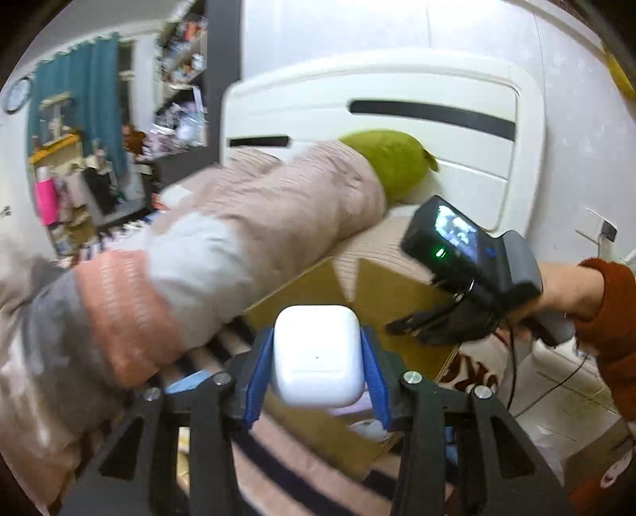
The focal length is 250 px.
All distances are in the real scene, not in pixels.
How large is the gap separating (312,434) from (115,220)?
1.828m

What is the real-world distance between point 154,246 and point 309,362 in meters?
0.370

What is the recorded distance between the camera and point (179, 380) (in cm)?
31.5

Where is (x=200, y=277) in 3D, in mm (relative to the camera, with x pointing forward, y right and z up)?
(323, -166, -13)

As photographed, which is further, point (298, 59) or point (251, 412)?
point (298, 59)

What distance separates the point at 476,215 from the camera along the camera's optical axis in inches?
22.31

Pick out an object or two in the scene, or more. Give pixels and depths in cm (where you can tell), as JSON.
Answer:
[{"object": "white headboard", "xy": [397, 111], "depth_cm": 60.5}, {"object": "round wall clock", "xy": [16, 95]}, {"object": "green pillow", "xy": [392, 162], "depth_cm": 56.6}, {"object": "teal curtain", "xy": [95, 99]}]

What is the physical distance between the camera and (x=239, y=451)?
0.251 m

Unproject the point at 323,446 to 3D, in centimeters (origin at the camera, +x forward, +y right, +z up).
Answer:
(26.2, 0.9, -23.7)

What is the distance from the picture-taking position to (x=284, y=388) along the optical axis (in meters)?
0.096

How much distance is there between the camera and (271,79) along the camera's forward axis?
865mm

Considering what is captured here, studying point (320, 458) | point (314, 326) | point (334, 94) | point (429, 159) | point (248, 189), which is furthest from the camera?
point (334, 94)

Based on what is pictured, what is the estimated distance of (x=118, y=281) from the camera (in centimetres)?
26.7

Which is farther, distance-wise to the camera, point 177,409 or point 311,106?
point 311,106

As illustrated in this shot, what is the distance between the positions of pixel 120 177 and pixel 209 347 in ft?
8.516

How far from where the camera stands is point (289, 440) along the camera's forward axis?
10.64 inches

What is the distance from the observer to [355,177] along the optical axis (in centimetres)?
55.4

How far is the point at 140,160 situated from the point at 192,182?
1.157 meters
